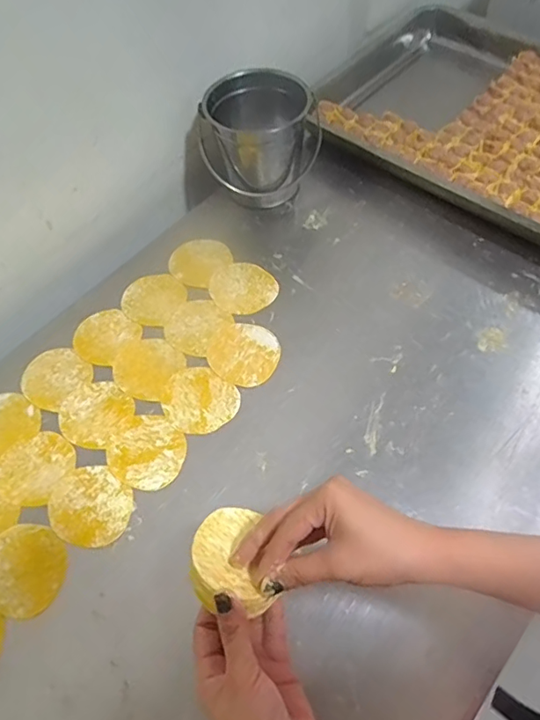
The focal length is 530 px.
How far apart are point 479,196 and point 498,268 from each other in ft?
0.310

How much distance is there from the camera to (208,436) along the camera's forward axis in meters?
0.569

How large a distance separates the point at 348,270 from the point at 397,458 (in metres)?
0.255

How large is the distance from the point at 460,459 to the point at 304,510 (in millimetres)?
254

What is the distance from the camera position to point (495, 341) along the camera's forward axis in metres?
0.605

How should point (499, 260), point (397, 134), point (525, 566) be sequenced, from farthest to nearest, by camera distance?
1. point (397, 134)
2. point (499, 260)
3. point (525, 566)

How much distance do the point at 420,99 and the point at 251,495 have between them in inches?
34.08

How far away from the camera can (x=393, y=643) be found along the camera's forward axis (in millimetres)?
461

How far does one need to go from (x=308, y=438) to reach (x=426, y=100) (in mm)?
785

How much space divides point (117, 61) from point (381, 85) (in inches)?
23.01

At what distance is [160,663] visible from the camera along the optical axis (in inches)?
18.21

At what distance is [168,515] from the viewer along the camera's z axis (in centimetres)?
52.8

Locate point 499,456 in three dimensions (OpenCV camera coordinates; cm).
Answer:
(23.4, 9.8, 53.9)

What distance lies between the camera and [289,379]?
599 mm

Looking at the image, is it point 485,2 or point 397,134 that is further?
point 485,2

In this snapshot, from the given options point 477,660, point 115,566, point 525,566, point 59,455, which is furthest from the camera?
point 59,455

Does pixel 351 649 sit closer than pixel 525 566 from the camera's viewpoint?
No

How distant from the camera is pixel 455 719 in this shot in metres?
0.432

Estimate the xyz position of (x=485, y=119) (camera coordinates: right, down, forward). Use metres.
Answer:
(0.309, -0.344, 0.759)

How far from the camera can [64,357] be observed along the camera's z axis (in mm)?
633

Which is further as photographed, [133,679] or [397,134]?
[397,134]

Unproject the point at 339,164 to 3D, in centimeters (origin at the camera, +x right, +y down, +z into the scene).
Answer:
(10.2, -28.9, 78.2)

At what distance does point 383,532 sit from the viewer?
0.336m
